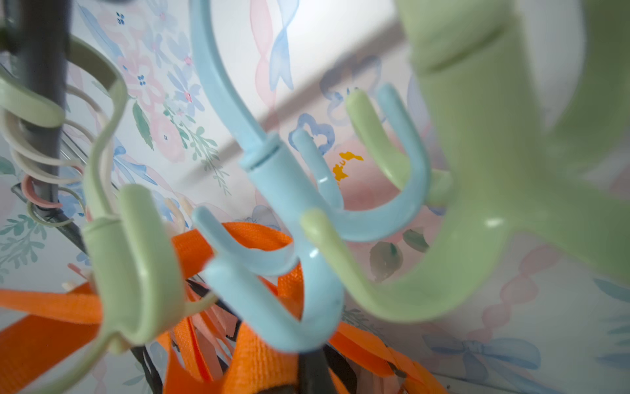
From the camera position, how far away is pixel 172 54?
30.9 cm

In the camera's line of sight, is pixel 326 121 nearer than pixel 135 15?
Yes

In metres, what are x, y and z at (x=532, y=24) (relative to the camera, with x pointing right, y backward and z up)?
(0.162, -0.154, 0.113)

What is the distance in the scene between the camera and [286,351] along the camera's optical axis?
6.8 centimetres

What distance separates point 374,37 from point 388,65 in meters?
0.026

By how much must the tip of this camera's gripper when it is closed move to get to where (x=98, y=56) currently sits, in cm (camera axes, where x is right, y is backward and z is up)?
(-9.7, -1.0, 11.3)

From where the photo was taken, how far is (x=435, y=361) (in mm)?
397

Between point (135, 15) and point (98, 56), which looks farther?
point (135, 15)

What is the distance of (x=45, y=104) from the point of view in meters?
0.108

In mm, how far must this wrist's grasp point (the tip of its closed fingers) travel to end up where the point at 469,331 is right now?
369

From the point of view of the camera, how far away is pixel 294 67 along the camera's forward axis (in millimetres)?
245

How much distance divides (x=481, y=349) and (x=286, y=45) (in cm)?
48.0

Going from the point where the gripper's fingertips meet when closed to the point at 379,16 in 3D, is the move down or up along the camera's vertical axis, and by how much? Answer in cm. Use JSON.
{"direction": "up", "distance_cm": 19.7}

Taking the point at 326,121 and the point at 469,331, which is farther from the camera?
the point at 469,331

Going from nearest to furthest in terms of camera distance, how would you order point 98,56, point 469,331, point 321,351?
1. point 321,351
2. point 98,56
3. point 469,331

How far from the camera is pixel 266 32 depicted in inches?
9.43

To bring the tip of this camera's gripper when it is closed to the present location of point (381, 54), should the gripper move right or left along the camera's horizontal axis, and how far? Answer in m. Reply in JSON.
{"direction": "right", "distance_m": 0.074}

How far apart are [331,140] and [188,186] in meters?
0.335

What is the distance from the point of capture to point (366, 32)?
20.0cm

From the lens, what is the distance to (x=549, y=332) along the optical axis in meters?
0.271

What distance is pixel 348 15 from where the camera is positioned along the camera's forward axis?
7.90 inches

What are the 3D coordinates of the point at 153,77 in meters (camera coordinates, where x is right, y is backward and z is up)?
(-0.230, -0.345, 0.175)

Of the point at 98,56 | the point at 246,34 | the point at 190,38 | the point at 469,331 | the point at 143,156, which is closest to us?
the point at 98,56

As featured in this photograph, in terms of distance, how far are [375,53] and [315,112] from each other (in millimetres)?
83

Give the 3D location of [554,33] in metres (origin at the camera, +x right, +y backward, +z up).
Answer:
(0.175, -0.152, 0.105)

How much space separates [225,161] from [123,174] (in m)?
0.367
